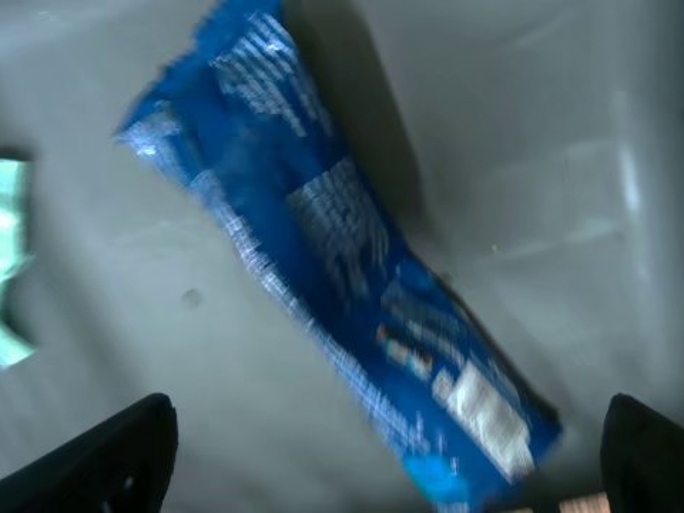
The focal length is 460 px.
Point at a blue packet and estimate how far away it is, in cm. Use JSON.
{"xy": [230, 126], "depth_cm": 12.2}
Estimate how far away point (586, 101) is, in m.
0.15
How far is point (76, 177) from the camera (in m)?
0.16
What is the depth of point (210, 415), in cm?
19.2
